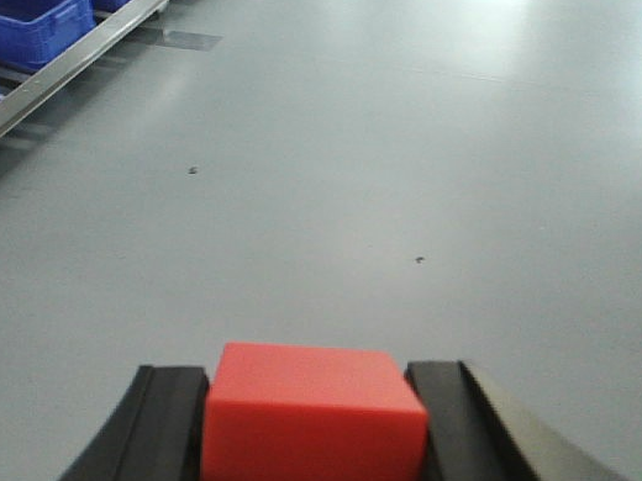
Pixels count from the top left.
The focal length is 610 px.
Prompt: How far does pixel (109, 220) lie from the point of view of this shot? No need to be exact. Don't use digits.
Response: One hundred seventy centimetres.

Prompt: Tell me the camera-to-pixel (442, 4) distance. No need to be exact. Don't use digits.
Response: Two hundred fifty-seven centimetres.

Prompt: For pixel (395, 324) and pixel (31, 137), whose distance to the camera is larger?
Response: Pixel (31, 137).

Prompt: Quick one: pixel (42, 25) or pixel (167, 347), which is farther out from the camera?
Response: Pixel (42, 25).

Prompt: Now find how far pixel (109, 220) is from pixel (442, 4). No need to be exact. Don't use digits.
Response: One hundred sixty-eight centimetres.

